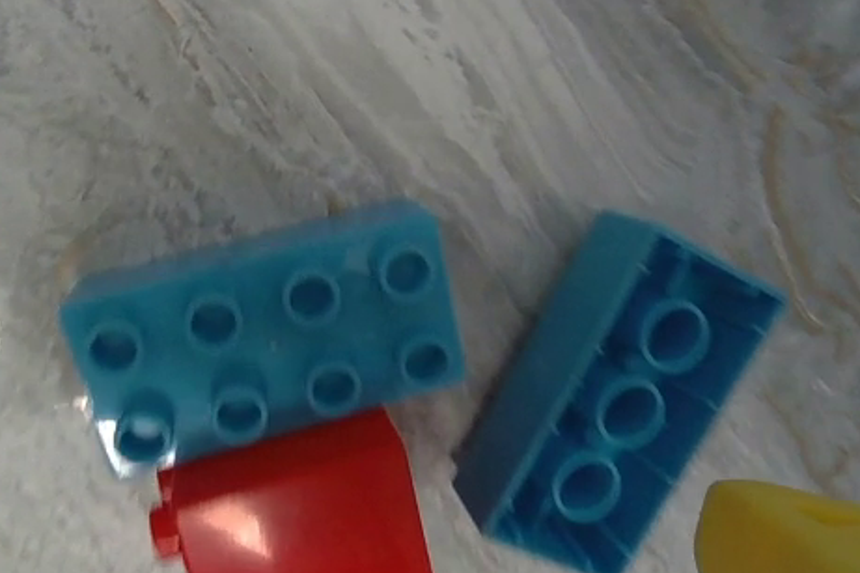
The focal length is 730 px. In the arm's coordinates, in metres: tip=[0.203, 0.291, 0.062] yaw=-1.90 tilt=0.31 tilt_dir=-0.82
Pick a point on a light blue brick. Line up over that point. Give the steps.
Light blue brick: pixel (265, 331)
Spot straight below the gripper: (317, 444)
Offset right in the picture ≈ -0.008 m
Offset up in the picture ≈ 0.016 m
Picture right, in the arm's axes = (cos(yaw), sin(yaw)) = (cos(-1.90), sin(-1.90)) = (-0.323, -0.946)
Picture up, in the arm's axes = (-sin(yaw), cos(yaw)) = (0.946, -0.323)
Move = offset right × picture right + offset up × picture up = -0.008 × (-0.323, -0.946) + 0.016 × (0.946, -0.323) = (0.018, 0.002) m
Goal = tip + move = (0.203, 0.291) + (0.018, 0.002) = (0.221, 0.293) m
Distance to move = √(0.018² + 0.002²) = 0.018 m
Lined up already (within 0.02 m)? 0.018 < 0.02, so yes
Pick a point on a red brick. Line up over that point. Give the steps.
Red brick: pixel (293, 545)
Spot straight below the gripper: (317, 444)
Offset right in the picture ≈ -0.005 m
Offset up in the picture ≈ -0.016 m
Picture right, in the arm's axes = (cos(yaw), sin(yaw)) = (cos(-1.90), sin(-1.90)) = (-0.323, -0.946)
Picture up, in the arm's axes = (-sin(yaw), cos(yaw)) = (0.946, -0.323)
Move = offset right × picture right + offset up × picture up = -0.005 × (-0.323, -0.946) + (-0.016) × (0.946, -0.323) = (-0.014, 0.010) m
Goal = tip + move = (0.203, 0.291) + (-0.014, 0.010) = (0.189, 0.301) m
Distance to move = √((-0.014)² + 0.010²) = 0.017 m
Lined up already (within 0.02 m)? 0.017 < 0.02, so yes
